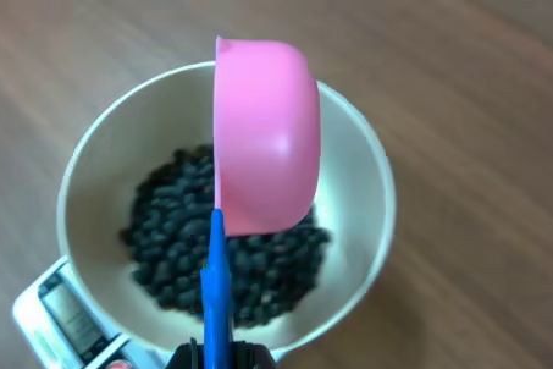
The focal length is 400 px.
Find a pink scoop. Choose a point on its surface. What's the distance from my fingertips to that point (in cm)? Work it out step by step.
Where the fingertips would meet: at (224, 364), depth ≈ 9.5 cm
Pink scoop: at (266, 93), depth ≈ 12.7 cm
Ahead = object depth - fingertip depth = 12.7 - 9.5 = 3.2 cm
Right of the fingertips ≈ 1.3 cm
Down from the fingertips ≈ -7.5 cm
Straight-line distance = √(ahead² + right² + down²) = √(3.2² + 1.3² + (-7.5)²) = 8.3 cm
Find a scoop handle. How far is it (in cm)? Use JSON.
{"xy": [214, 275], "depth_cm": 9.1}
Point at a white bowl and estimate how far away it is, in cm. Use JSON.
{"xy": [158, 120], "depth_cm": 24.9}
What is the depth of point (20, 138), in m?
0.353
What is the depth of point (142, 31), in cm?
39.2
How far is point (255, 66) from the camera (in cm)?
13.2
